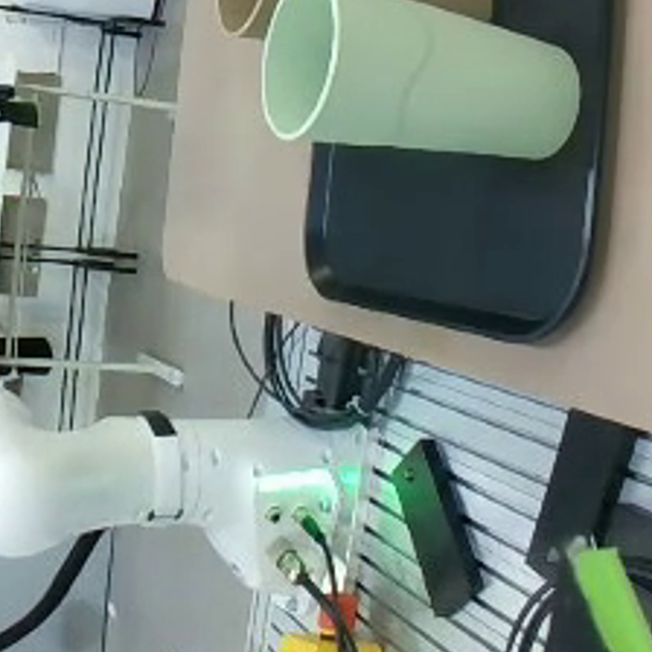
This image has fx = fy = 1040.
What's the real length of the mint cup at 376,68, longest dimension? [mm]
Somewhere around 173 mm.
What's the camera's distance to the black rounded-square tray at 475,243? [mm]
I'd say 629 mm.
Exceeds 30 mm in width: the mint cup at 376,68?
yes
